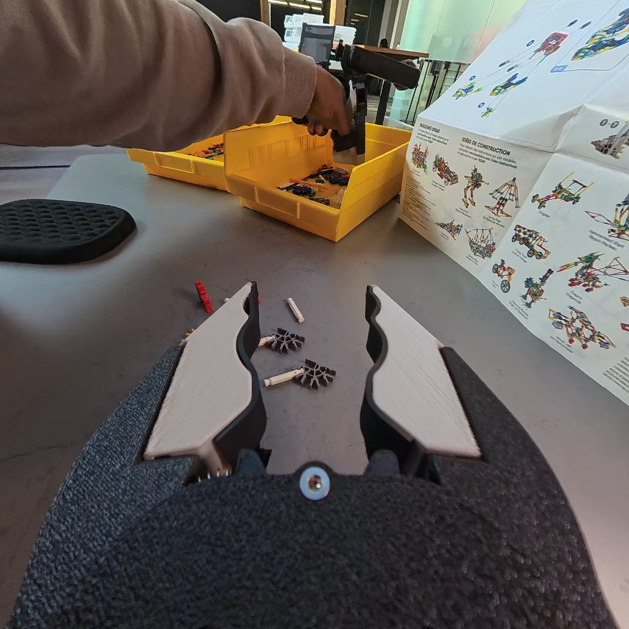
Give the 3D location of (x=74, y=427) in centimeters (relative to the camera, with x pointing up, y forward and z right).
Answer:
(-7.7, 18.0, -16.3)

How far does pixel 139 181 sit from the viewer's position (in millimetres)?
489

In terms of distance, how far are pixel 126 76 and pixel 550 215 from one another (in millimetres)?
415

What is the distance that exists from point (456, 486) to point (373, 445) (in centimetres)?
2.4

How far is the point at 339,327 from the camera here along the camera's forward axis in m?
0.27

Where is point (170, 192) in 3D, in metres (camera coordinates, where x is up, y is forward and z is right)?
(0.214, 0.463, -0.253)

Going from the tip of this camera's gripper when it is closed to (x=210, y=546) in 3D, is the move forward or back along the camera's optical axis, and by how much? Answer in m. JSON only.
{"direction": "back", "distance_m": 0.109}

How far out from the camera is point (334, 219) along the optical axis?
1.115ft

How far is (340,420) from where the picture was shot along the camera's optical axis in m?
0.20

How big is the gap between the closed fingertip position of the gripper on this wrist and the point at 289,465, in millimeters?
117

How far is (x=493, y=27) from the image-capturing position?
329.2 centimetres

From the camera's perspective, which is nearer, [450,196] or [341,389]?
[341,389]

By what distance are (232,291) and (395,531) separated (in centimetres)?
27.5

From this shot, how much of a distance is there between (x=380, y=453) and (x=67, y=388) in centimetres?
24.6

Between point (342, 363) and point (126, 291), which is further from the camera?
point (126, 291)

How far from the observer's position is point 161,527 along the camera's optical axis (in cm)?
4.6

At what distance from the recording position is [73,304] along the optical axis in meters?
0.26

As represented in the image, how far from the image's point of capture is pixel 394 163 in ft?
1.34

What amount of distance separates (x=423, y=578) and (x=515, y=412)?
0.23 meters

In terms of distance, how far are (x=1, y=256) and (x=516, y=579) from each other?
18.33 inches

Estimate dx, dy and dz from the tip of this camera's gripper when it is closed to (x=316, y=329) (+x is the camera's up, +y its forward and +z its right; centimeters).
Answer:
(-2.9, 10.8, 0.2)

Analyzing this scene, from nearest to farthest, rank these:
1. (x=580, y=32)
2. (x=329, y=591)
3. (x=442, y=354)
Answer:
(x=329, y=591), (x=442, y=354), (x=580, y=32)

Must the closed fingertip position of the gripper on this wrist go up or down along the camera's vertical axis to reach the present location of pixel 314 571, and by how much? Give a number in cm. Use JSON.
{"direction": "down", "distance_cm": 5.5}

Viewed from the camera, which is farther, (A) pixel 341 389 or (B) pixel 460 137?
(B) pixel 460 137

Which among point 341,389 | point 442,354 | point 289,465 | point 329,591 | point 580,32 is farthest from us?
point 580,32

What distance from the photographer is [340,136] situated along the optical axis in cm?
44.9

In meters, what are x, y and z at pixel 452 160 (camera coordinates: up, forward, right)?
(0.189, 0.324, 0.170)
